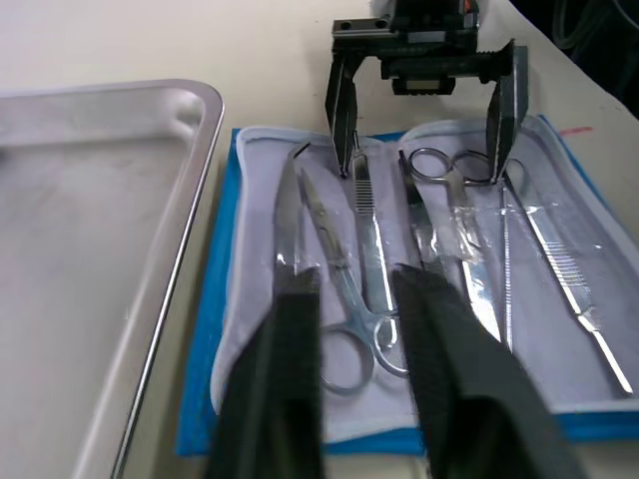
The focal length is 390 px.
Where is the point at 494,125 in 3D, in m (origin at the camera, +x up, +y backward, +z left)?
(0.059, -0.198, -0.089)

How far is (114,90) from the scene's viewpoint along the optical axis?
242 millimetres

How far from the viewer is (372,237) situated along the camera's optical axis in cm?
18.1

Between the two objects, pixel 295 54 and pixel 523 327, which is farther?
pixel 295 54

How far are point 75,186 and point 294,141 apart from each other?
139 millimetres

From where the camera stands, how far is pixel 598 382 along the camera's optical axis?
13.7 cm

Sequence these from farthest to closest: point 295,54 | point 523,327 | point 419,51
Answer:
point 295,54 > point 419,51 > point 523,327

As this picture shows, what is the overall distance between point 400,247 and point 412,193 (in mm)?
35

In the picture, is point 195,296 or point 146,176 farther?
point 146,176

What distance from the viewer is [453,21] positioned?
197 millimetres

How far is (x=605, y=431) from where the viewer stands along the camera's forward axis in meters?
0.125

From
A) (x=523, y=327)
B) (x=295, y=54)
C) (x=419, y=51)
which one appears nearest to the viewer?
(x=523, y=327)

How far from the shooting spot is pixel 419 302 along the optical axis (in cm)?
7.9

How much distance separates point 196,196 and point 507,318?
0.488 feet

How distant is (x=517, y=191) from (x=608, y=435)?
0.112m

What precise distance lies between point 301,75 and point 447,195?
166mm

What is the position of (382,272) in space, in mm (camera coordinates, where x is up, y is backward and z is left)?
(-14, -168, -27)

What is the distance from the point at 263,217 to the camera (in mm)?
192

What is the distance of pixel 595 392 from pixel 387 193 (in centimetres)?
11.8

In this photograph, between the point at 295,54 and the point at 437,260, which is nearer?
the point at 437,260

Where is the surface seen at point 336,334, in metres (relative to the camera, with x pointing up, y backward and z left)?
(-0.036, -0.151, -0.006)

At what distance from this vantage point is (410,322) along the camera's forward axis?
8.3 cm

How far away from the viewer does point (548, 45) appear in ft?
0.967
